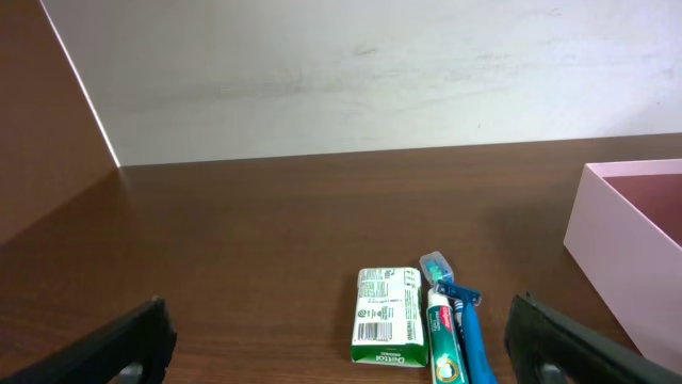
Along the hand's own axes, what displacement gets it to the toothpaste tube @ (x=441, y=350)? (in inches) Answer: You'd move 2.9 inches right, 5.6 inches down and 4.1 inches forward.
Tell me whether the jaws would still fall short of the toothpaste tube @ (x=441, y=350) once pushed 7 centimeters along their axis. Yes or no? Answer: yes
